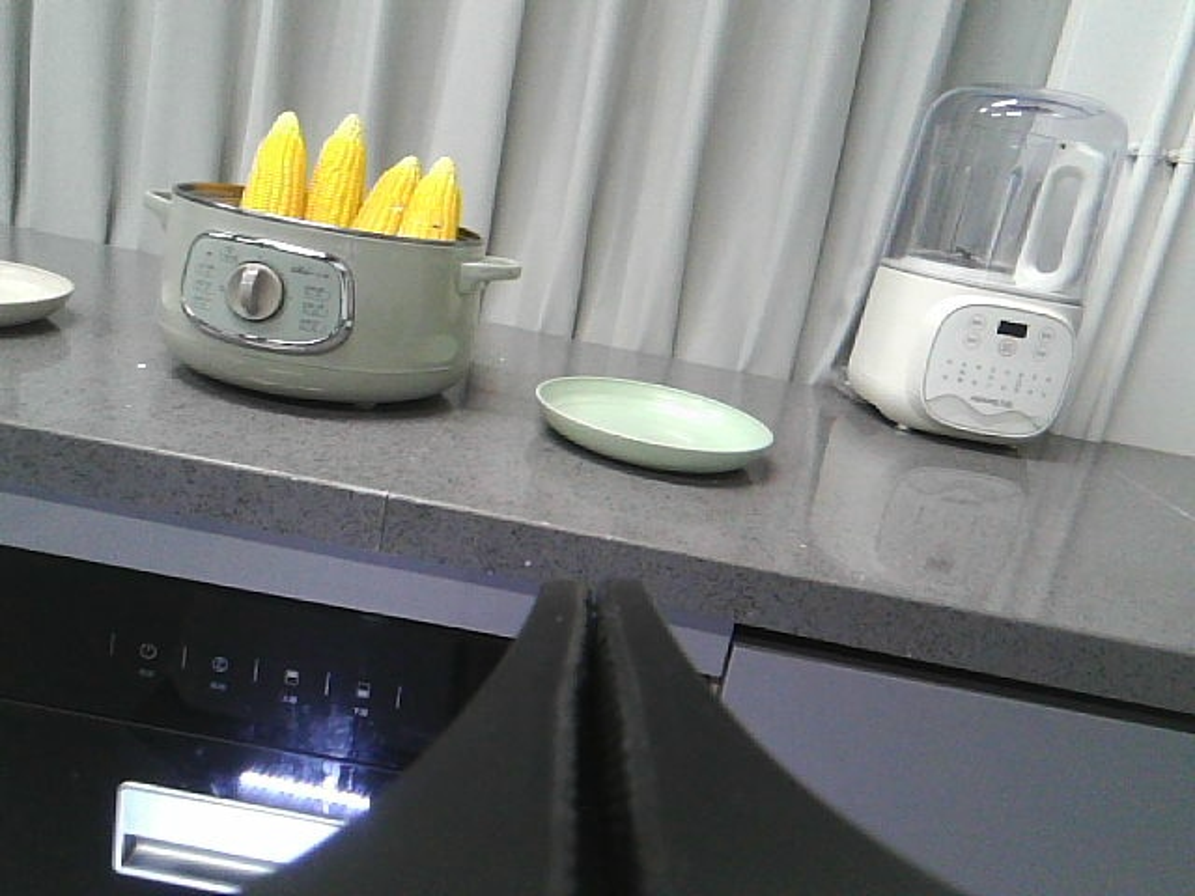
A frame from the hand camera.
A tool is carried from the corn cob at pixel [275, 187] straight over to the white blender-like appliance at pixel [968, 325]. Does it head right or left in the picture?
right
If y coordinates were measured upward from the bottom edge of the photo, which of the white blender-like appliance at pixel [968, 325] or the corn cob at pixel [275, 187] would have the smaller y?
the white blender-like appliance
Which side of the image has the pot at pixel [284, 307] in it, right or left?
left
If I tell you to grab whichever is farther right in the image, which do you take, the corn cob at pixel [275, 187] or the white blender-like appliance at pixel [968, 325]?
the white blender-like appliance
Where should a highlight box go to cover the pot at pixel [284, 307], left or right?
left
